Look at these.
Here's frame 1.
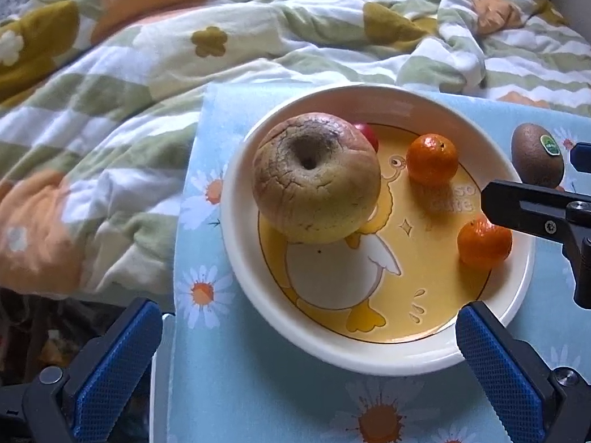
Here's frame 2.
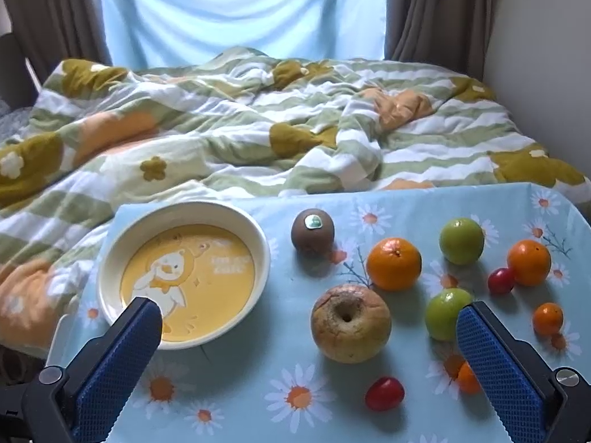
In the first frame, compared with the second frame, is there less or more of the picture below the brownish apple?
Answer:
more
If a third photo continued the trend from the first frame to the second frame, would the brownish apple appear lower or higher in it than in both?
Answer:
lower
